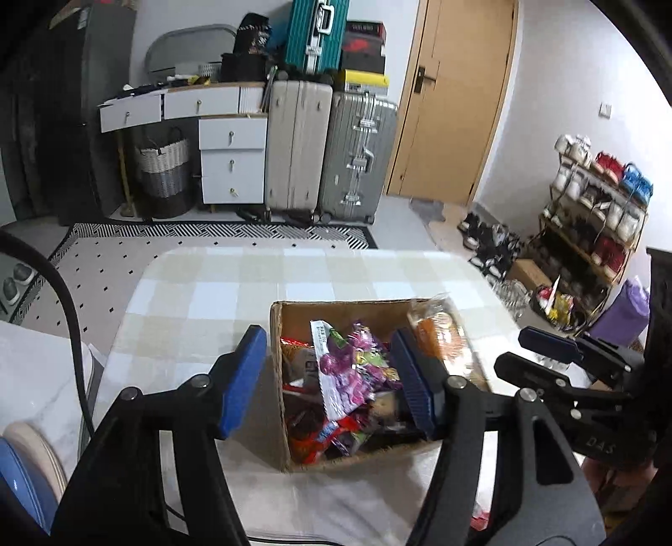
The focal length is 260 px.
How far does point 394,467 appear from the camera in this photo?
0.216m

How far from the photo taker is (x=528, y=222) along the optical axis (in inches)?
66.82

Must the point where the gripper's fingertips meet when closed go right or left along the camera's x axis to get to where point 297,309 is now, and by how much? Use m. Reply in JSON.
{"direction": "left", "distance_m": 0.033}

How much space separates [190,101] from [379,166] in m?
1.083

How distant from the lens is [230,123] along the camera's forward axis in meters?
1.076

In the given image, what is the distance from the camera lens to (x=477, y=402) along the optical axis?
61mm

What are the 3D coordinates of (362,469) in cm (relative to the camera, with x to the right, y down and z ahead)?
(3.5, 22.4, 21.3)

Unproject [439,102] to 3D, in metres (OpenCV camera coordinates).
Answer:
(0.900, -1.322, 1.676)

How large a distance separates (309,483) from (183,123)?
1.879 metres

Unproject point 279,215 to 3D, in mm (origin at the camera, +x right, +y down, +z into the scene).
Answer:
(-294, -283, 1484)

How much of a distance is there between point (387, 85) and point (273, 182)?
88.4 cm

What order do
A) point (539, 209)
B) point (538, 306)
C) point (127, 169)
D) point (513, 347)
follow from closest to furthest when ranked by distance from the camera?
point (513, 347), point (538, 306), point (127, 169), point (539, 209)

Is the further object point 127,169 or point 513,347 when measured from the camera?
point 127,169

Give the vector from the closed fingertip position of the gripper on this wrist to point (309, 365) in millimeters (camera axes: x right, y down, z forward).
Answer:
(-20, 63, 104)

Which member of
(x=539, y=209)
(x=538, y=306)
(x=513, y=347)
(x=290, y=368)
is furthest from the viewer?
(x=539, y=209)

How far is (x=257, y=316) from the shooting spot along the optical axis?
1.208 ft

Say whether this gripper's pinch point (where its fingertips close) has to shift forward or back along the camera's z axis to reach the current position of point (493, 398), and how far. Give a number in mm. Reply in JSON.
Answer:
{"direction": "back", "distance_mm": 66}

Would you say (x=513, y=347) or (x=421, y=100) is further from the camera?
(x=421, y=100)

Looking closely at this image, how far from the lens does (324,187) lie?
1413mm

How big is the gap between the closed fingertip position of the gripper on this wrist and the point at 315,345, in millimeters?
93

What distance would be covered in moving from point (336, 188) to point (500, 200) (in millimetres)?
1718

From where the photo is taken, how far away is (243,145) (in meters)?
1.165

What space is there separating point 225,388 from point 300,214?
4.805ft

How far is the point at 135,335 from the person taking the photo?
29.0 centimetres

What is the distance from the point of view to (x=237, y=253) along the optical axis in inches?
18.70

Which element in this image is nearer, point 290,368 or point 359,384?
point 359,384

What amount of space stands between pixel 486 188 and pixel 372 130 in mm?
1699
